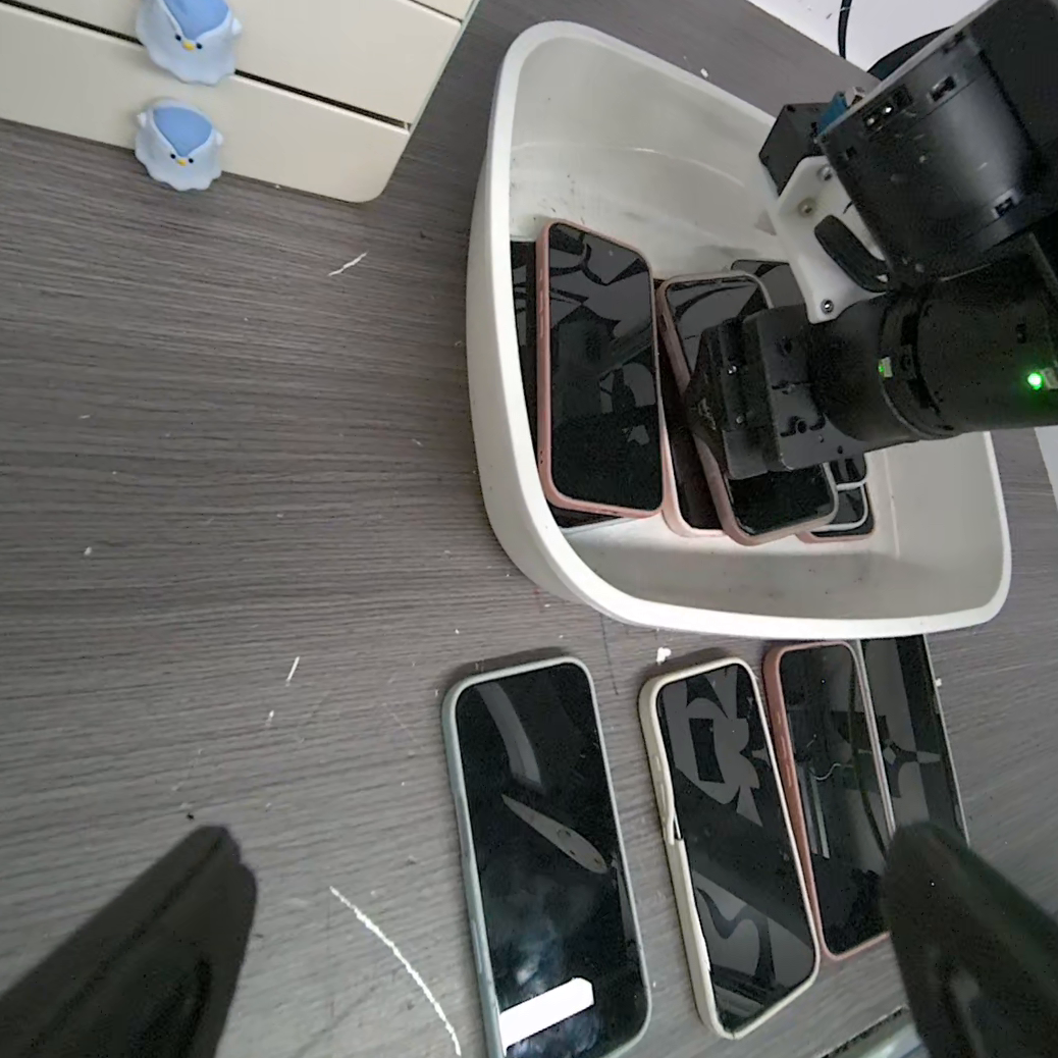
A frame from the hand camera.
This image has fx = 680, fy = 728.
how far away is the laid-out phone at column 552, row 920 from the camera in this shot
I'd say 28.4 cm.

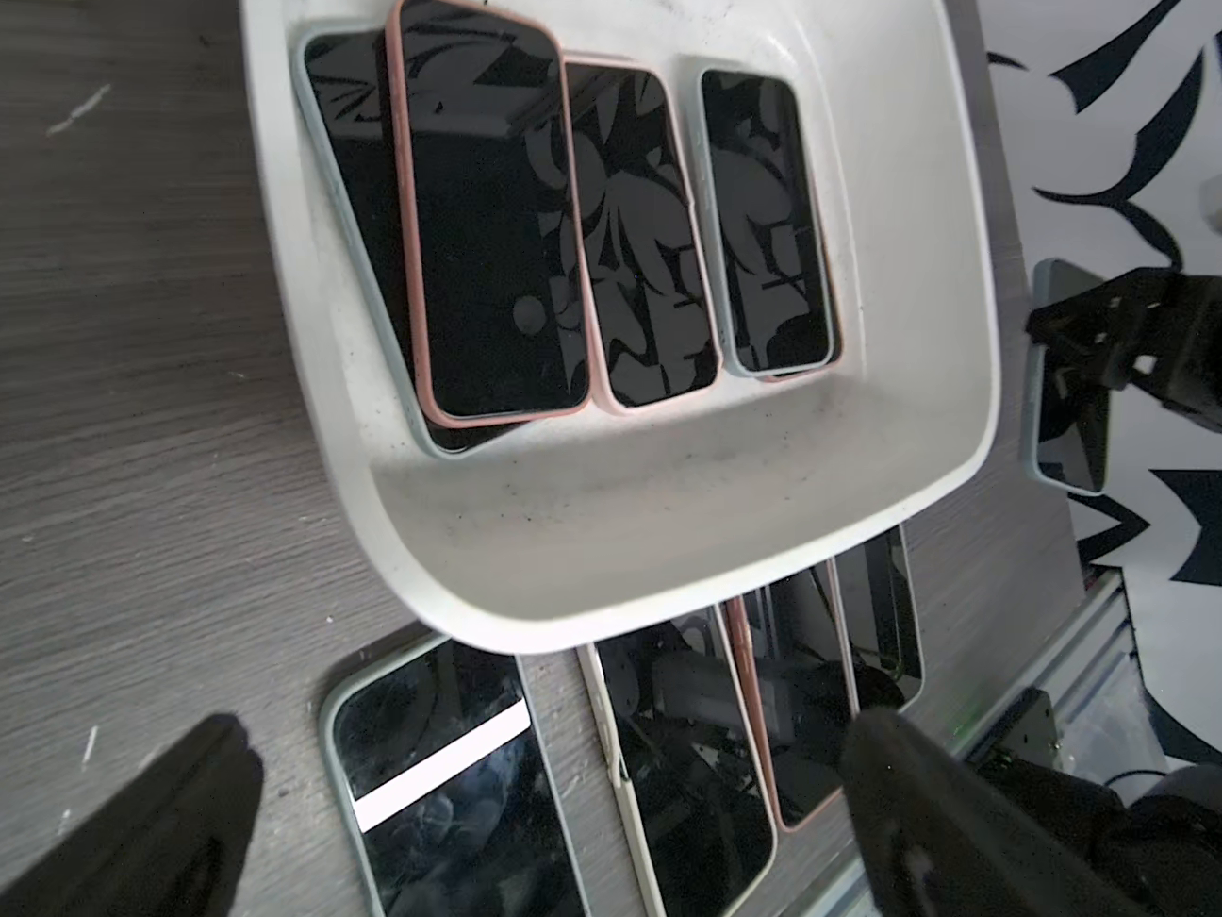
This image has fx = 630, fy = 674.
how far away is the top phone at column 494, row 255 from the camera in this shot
I'd say 23.6 cm.

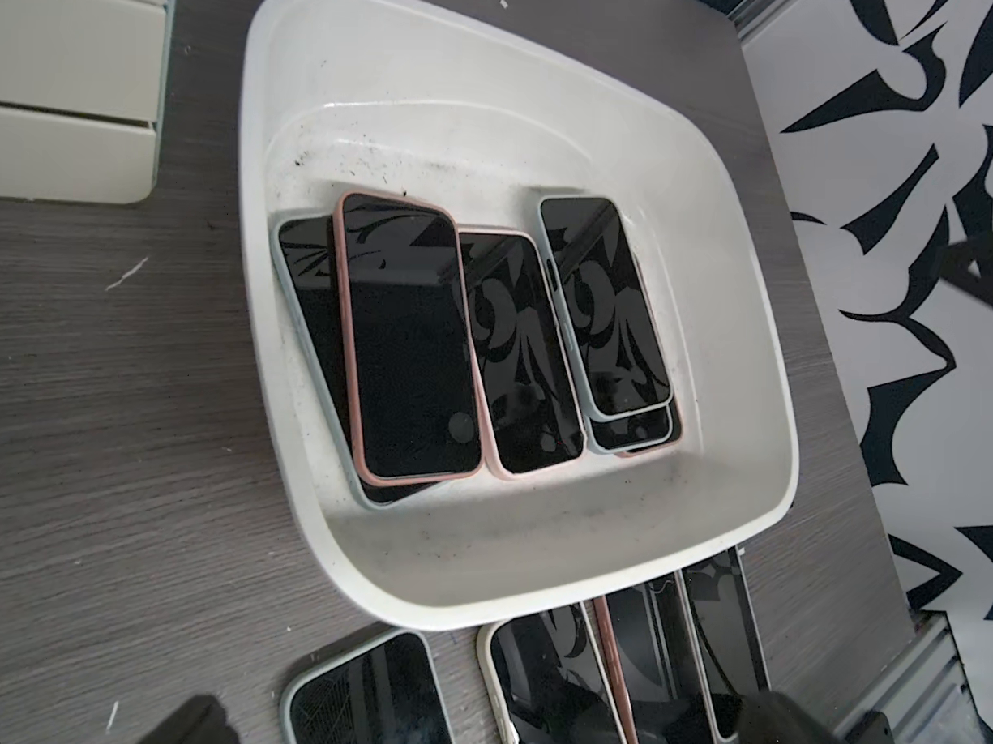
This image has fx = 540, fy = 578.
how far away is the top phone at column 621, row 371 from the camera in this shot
I'd say 37.9 cm.

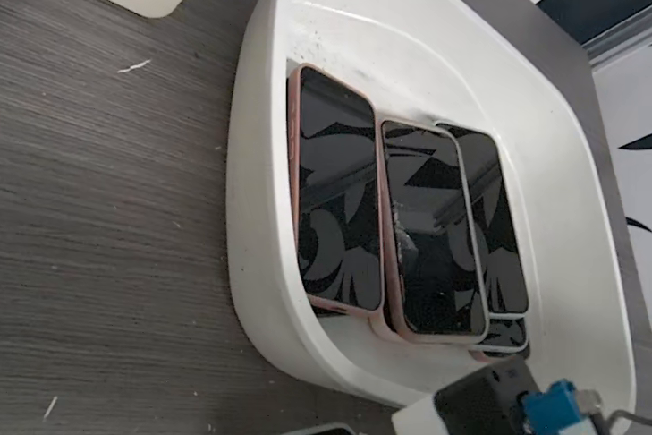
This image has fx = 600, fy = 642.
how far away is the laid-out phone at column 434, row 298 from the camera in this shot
I'd say 40.6 cm.

